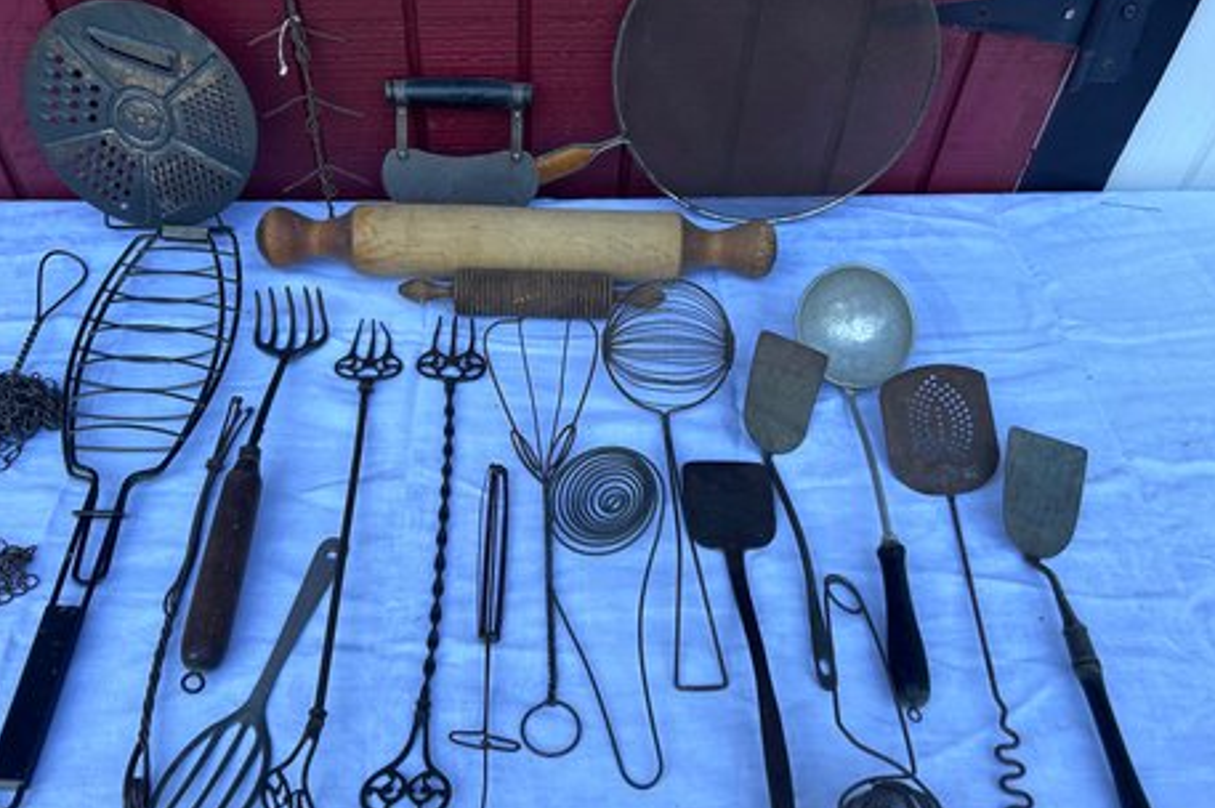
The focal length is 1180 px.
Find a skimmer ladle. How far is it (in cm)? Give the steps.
Location: (870, 362)
Endpoints: (844, 267), (913, 708)
Size in pixels = √((913 − 844)² + (708 − 267)²) = 446 px
Actual size ≈ 33.7 cm
Depth = focal length × actual size ÷ size in pixels = 1180 × 33.7 ÷ 446 = 89.2 cm
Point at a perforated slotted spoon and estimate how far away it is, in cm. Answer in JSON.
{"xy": [955, 466], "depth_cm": 83.0}
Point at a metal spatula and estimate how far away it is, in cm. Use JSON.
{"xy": [1040, 540], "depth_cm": 79.0}
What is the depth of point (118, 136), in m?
0.921
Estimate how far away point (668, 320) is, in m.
0.931
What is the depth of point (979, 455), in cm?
83.4
